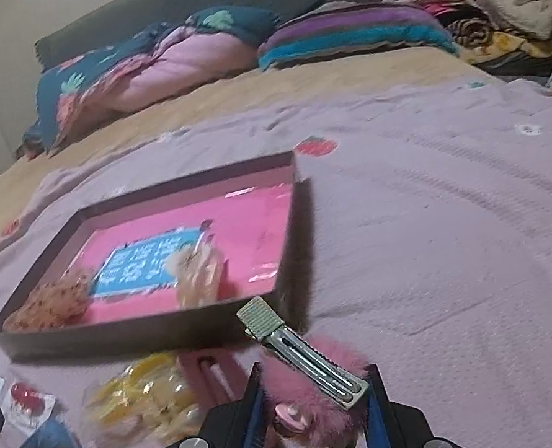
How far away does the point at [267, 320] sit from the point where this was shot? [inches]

It's about 5.0 in away.

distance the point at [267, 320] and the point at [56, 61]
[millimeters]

My estimate is 2524 mm.

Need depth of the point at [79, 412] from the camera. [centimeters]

I'd say 22.6 cm.

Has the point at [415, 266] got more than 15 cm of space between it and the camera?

yes

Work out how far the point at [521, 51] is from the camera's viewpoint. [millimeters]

Approximately 1239 mm.

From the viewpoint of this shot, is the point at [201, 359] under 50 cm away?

yes

